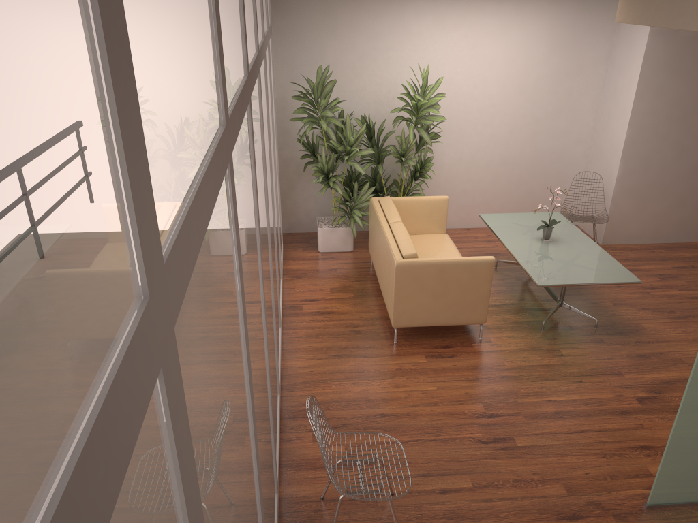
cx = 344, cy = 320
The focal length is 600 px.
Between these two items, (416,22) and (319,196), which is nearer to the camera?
(416,22)

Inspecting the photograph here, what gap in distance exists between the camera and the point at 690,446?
349cm

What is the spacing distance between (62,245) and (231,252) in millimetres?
1219

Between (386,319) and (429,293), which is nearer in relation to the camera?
(429,293)

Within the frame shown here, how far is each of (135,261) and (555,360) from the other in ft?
16.2

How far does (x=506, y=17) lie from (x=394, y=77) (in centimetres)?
140

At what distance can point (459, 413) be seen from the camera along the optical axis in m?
4.54

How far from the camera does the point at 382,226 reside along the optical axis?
579 cm

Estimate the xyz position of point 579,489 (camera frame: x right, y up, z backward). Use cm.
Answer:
(150, -109, -385)

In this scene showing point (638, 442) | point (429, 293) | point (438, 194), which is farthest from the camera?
point (438, 194)

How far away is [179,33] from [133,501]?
0.78 meters

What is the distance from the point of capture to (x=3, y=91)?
39 cm

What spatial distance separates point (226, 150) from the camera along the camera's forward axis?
1601 millimetres

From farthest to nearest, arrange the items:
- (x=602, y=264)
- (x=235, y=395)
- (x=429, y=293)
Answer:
(x=602, y=264) > (x=429, y=293) > (x=235, y=395)

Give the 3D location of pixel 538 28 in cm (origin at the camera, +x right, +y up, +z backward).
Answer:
(223, 333, -689)

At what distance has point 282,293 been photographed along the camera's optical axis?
6.30 m

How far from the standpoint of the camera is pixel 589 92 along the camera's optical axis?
287 inches

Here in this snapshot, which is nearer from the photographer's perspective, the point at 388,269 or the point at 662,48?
the point at 388,269

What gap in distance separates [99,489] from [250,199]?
2.06m

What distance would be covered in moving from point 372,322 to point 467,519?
2.48 m

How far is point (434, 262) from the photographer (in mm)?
5069

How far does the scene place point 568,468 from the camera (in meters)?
4.01

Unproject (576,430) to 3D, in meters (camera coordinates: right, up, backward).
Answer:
(1.68, -0.80, -4.36)
